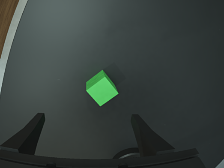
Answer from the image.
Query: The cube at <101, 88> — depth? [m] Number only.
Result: 0.215
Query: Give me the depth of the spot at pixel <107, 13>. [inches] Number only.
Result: 8.2
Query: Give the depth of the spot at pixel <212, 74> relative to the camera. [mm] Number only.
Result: 284
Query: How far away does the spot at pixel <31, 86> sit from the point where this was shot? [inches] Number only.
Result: 9.1
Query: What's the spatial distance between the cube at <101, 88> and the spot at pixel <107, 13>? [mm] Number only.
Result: 115
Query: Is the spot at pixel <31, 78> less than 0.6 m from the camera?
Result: Yes
